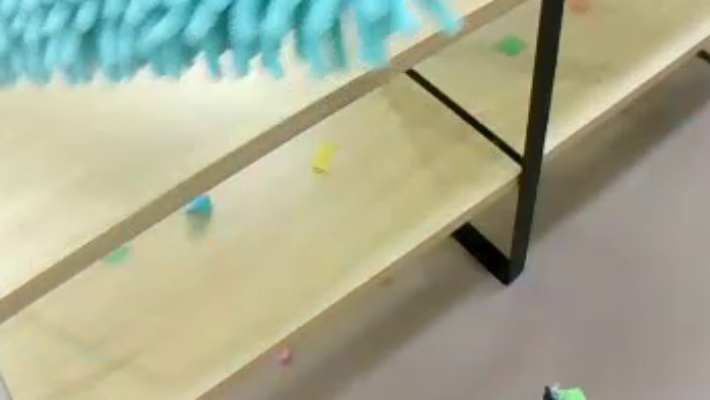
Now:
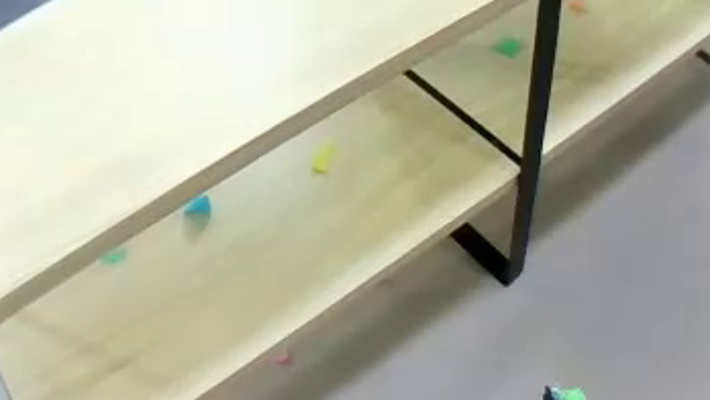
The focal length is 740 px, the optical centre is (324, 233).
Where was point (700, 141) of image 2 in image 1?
[701, 141]
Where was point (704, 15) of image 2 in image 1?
[706, 14]
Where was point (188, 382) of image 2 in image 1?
[189, 382]
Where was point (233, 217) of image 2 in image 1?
[235, 217]
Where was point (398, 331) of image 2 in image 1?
[399, 331]
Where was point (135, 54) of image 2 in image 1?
hidden
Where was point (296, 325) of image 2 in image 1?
[298, 324]
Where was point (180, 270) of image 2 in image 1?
[181, 269]
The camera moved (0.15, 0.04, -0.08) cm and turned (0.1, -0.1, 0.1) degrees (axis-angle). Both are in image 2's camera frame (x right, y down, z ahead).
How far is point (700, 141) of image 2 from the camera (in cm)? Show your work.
Same point in image 1: (701, 141)
Lens distortion: too large to triangulate
Estimated depth: about 73.2 cm
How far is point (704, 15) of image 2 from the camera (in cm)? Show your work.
Same point in image 1: (706, 14)
Lens distortion: too large to triangulate
Estimated depth: about 61.8 cm
